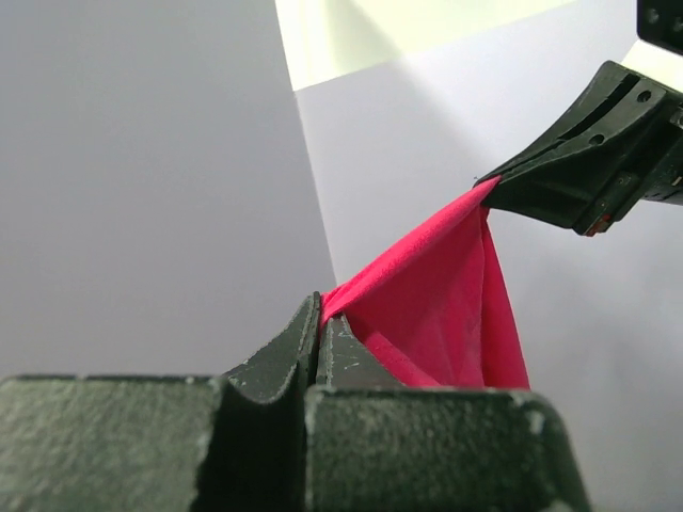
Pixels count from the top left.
the surface at <644, 341> distance from lens: 66.5 cm
the surface at <366, 127> z distance from camera: 86.8 cm
measured depth of the surface at <308, 227>: 95.6 cm
the surface at <504, 85> camera distance: 69.4 cm
the surface at <291, 282> depth estimate: 91.2 cm
camera-to-surface at <296, 99> distance: 93.0 cm
depth of the surface at <263, 278>: 84.6 cm
